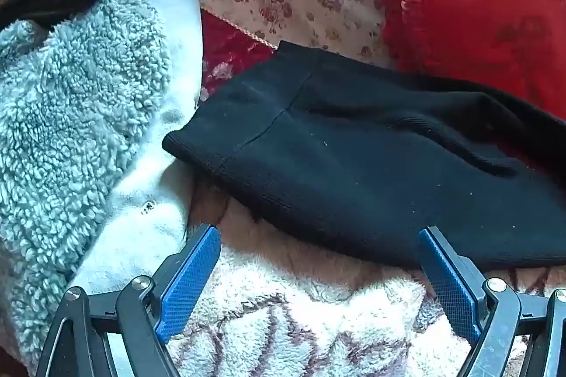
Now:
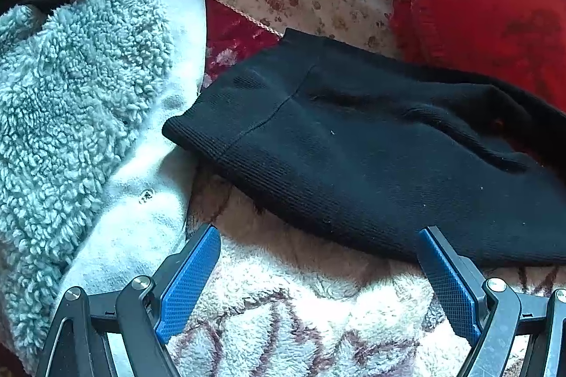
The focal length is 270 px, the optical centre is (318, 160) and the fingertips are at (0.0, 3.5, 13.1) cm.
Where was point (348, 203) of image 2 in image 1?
[342, 210]
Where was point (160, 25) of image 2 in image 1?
[158, 41]
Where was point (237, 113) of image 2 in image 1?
[234, 126]
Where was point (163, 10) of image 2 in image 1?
[160, 25]
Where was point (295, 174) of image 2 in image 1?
[290, 184]
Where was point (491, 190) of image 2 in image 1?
[482, 195]
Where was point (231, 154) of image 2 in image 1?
[228, 166]
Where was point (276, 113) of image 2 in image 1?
[272, 126]
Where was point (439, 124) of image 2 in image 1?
[429, 132]
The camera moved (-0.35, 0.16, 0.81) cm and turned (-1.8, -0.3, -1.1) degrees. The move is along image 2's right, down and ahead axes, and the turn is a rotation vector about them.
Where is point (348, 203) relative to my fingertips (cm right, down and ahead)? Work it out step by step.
Same point in image 1: (342, 210)
Lens distortion: small
With the camera's turn undone = (342, 210) rotated by (1.8, 0.3, 1.1) degrees = (342, 202)
Shift in x = 342 - 348 = -6 px, too small to triangulate
Depth by eye ≈ 14.2 cm
Right of the camera = (x - centre x) · depth / focal length = (348 - 318) · 14.2 / 270 = 1.6 cm
Down from the camera = (y - centre y) · depth / focal length = (203 - 160) · 14.2 / 270 = 2.3 cm
From the fingertips = (right, down, depth) - fingertips = (1.6, 2.3, 14.2) - (0.0, 3.5, 13.1) = (1.6, -1.2, 1.1) cm
Between the fingers? maybe
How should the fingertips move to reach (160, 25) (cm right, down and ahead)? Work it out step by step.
Same point in image 1: (158, 41)
Lens distortion: too large to triangulate
Depth by eye ≈ 19.5 cm
Right of the camera ≈ -14.6 cm
Down from the camera ≈ -12.4 cm
From the fingertips = (right, down, depth) - fingertips = (-14.6, -12.4, 19.5) - (0.0, 3.5, 13.1) = (-14.6, -15.9, 6.4) cm
Between the fingers? no
